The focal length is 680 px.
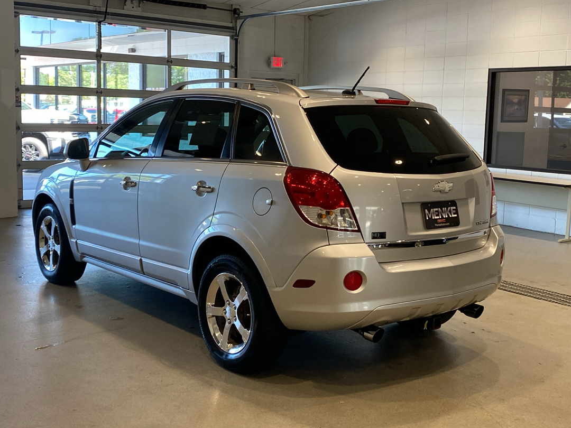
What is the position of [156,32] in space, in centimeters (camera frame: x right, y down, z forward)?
(-215, -303, 1135)

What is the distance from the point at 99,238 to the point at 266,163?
1779mm

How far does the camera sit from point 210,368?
3.74 meters

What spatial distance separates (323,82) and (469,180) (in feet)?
30.4

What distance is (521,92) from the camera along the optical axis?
9264 mm

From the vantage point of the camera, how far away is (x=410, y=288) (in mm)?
3305

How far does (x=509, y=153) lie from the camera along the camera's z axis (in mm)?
9554

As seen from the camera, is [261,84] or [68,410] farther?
[261,84]

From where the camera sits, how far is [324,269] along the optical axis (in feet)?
10.4

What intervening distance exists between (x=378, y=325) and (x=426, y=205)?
25.8 inches

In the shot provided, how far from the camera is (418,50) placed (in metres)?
10.6

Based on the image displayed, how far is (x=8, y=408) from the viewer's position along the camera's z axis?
3188 mm

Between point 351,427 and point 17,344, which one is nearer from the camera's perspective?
point 351,427

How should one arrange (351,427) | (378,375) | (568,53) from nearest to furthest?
(351,427), (378,375), (568,53)

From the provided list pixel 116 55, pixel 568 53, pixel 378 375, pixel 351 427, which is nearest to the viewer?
pixel 351 427

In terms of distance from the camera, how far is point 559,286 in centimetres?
591

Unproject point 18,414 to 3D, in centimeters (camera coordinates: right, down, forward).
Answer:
(-122, 92, 312)

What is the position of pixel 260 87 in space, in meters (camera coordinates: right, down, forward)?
(-0.16, -0.79, 4.26)

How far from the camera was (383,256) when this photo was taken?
3.26 metres

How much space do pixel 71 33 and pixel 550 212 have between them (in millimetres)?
7465

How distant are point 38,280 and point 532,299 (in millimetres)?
4042

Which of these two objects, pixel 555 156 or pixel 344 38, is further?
pixel 344 38

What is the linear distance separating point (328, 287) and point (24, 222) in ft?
21.9
